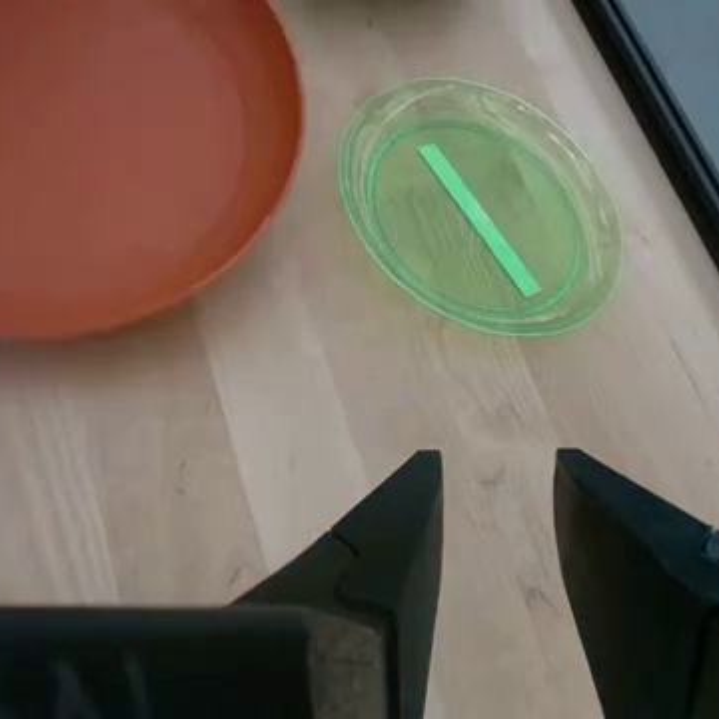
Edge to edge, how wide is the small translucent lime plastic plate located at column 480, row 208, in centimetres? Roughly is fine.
16 centimetres
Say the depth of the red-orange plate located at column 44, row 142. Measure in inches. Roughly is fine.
10 inches
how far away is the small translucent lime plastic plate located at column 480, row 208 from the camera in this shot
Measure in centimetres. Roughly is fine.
34 centimetres
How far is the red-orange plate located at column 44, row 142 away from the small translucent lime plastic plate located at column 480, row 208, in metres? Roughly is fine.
0.20 metres
